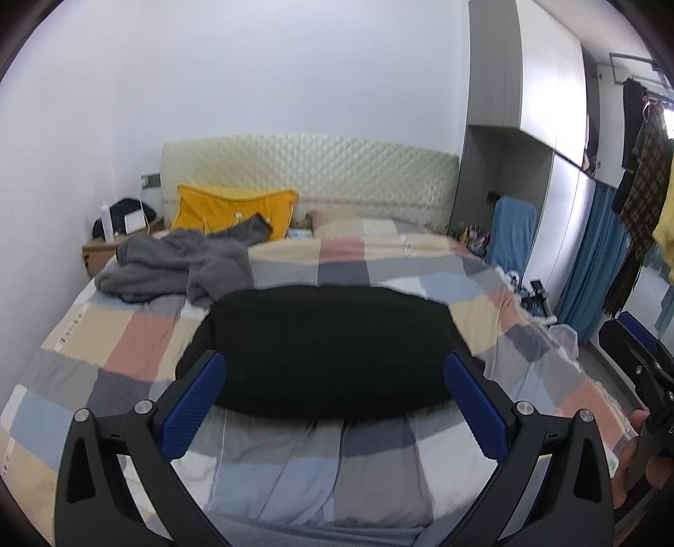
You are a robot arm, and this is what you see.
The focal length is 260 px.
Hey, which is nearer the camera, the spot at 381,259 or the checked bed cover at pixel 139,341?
The checked bed cover at pixel 139,341
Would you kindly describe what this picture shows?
It shows a bedroom with a patchwork-patterned bed holding a black fabric item, a crumpled grey garment and a yellow pillow, with cabinets and hanging clothes to the right and gripper jaws in the foreground.
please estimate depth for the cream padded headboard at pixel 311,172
129.4cm
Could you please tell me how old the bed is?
I'm sorry, but the bed's age can't be told from a photo.
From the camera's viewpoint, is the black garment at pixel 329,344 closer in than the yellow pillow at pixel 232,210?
Yes
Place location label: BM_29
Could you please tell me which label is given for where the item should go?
The label given for the place location is BM_29.
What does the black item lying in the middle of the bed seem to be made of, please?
Soft fabric
